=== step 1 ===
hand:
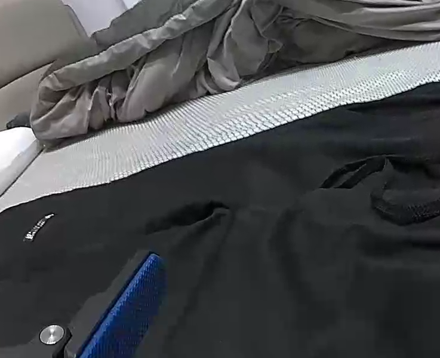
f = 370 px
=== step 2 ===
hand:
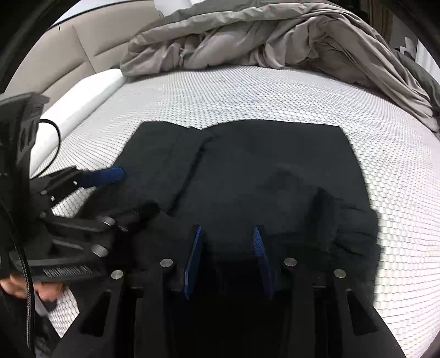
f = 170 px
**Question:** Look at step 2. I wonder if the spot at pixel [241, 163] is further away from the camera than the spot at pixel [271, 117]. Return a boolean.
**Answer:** false

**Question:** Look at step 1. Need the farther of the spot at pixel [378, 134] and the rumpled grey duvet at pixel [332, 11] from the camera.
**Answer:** the rumpled grey duvet at pixel [332, 11]

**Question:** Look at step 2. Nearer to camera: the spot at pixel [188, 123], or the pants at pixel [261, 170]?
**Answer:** the pants at pixel [261, 170]

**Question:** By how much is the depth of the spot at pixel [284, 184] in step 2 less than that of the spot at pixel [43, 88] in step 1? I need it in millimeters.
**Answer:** 773 mm

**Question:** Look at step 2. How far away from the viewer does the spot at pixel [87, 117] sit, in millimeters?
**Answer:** 417 mm

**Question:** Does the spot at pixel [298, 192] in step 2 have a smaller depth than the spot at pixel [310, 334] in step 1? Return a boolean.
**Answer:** true

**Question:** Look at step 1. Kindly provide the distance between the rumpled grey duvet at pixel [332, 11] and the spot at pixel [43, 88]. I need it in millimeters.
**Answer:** 789 mm

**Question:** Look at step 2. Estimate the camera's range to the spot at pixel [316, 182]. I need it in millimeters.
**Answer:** 151 mm

